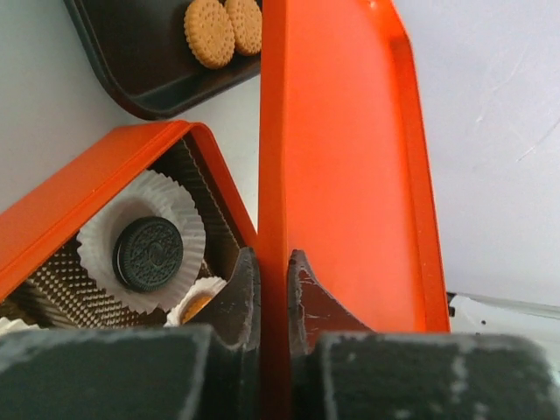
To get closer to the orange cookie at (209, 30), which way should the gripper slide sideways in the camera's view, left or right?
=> left
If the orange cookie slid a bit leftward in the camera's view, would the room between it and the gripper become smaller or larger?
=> larger
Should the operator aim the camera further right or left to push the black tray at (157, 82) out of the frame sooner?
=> right
